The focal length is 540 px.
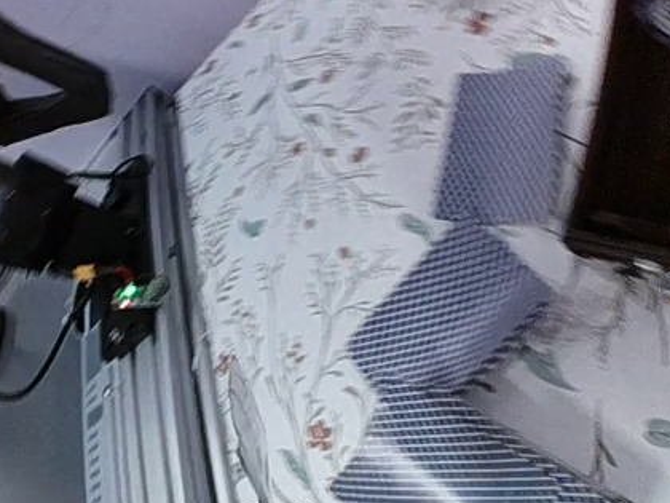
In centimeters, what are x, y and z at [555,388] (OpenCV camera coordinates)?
(8.6, 5.2, 19.5)

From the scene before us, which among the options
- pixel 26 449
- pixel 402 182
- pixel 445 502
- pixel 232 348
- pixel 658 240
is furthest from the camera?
pixel 26 449

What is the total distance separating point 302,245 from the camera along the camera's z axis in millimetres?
317

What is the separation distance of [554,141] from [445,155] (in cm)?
5.6

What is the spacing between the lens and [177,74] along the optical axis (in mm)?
576

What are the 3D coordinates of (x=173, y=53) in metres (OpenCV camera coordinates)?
(-0.175, -0.220, 0.556)

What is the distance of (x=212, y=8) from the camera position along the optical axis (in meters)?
0.526

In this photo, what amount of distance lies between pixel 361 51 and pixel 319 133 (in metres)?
0.063

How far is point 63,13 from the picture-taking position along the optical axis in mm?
480

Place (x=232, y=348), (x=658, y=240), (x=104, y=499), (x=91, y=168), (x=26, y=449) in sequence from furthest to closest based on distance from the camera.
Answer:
(x=91, y=168), (x=26, y=449), (x=104, y=499), (x=232, y=348), (x=658, y=240)

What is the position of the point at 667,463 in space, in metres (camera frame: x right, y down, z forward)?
(0.118, 0.072, 0.156)

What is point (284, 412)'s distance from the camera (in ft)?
0.918

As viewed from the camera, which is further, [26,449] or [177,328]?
[26,449]

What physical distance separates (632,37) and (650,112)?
3.2 cm

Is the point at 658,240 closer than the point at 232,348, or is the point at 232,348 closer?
the point at 658,240

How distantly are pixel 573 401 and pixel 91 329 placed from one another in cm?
40.9

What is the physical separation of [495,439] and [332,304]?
0.127 m

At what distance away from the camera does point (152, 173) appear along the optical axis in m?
0.479

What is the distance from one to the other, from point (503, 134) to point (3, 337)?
685 millimetres

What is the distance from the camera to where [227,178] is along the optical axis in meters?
0.398

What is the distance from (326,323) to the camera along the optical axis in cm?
28.5

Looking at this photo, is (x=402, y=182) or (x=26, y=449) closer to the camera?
(x=402, y=182)

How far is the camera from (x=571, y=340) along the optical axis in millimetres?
198
